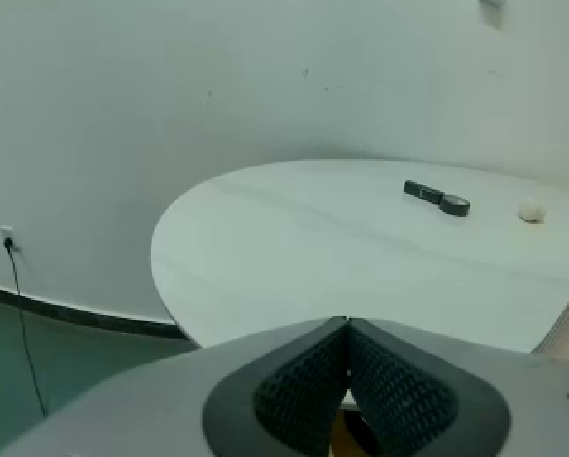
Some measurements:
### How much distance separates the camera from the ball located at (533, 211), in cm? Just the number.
28.1

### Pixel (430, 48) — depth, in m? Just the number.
0.487

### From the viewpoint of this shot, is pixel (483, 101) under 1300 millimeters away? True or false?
true

